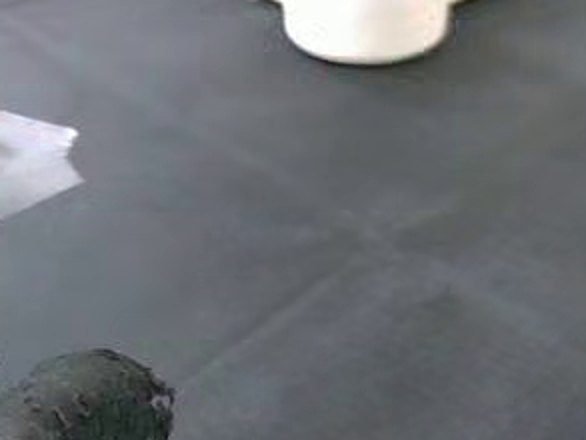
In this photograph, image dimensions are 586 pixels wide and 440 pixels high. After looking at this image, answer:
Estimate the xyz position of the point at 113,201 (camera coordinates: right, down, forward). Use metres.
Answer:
(-0.049, -0.004, 0.223)

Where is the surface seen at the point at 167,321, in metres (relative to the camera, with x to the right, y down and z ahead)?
(-0.029, 0.024, 0.186)

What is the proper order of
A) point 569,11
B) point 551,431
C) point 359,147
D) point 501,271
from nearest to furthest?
point 551,431 < point 501,271 < point 359,147 < point 569,11

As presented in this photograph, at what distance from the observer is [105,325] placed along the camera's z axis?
18.5 centimetres

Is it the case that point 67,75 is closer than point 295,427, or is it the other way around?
point 295,427

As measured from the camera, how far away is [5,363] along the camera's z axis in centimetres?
17.7

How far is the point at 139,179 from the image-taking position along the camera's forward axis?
9.10 inches

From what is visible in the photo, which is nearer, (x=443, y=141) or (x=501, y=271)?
(x=501, y=271)

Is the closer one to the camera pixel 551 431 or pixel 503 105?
pixel 551 431

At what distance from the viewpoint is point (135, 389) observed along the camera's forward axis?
0.090 meters

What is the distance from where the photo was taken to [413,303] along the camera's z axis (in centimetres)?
18.6

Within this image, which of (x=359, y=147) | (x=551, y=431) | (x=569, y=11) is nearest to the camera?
(x=551, y=431)

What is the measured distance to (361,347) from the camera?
0.176 metres

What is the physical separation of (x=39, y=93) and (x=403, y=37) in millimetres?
120

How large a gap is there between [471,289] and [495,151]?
59 mm

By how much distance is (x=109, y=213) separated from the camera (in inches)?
8.64

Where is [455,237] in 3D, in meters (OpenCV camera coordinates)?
(0.041, 0.005, 0.204)

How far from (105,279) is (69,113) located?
0.271 feet

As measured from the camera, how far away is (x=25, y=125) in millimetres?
257

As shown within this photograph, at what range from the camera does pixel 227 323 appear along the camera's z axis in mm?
184

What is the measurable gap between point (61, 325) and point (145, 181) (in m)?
0.057

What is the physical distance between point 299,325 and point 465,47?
14.2cm
